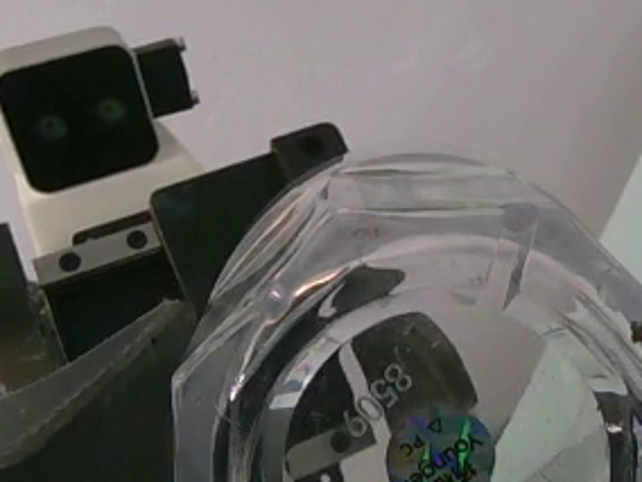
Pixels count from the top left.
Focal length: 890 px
Input: I'm trying to tell which is farther from the camera, the surface at column 622, row 26 or the surface at column 383, row 259.
Output: surface at column 622, row 26
Input: What's the camera depth reading for the surface at column 523, row 121? Answer in cm.
Output: 76.9
Input: What's the depth of the surface at column 73, row 73 in this frame? Answer in cm.
Output: 27.6
Input: distance camera the surface at column 638, row 478
Answer in cm.
Output: 9.7
Input: Which one's nearer, the surface at column 444, row 360 or the surface at column 464, row 30?
Output: surface at column 444, row 360
Input: What's the 3D distance the surface at column 73, row 73 to the surface at column 383, row 259? Answer in cm.
Output: 20.4
Input: What's the 3D distance the surface at column 464, row 30 to the surface at column 523, row 121? Answer in cm.
Output: 9.5
